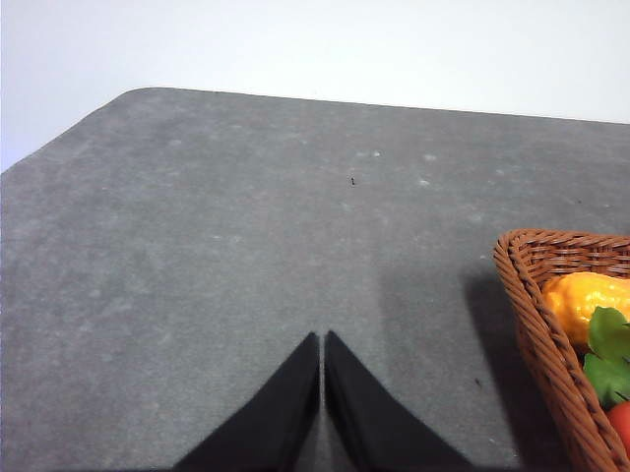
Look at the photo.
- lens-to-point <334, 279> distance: 0.342m
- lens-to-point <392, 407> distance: 0.086m
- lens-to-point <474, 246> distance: 0.395m
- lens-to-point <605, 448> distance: 0.162m
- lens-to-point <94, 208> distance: 0.402m
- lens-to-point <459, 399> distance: 0.259m
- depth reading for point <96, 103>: 0.744m
